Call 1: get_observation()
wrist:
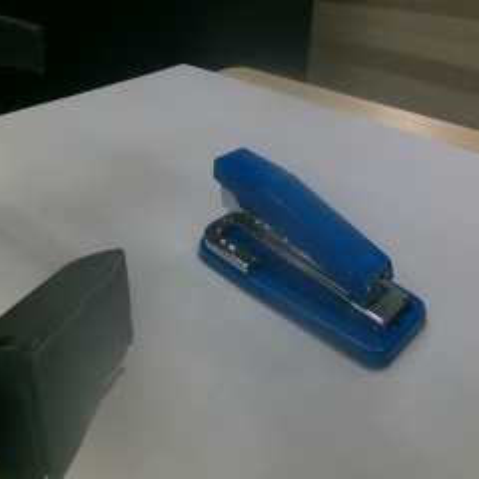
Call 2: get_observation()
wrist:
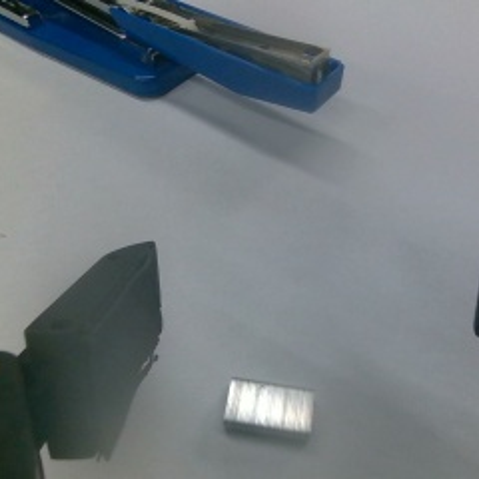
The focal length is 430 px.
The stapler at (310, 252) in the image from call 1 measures 5.8 centimetres across.
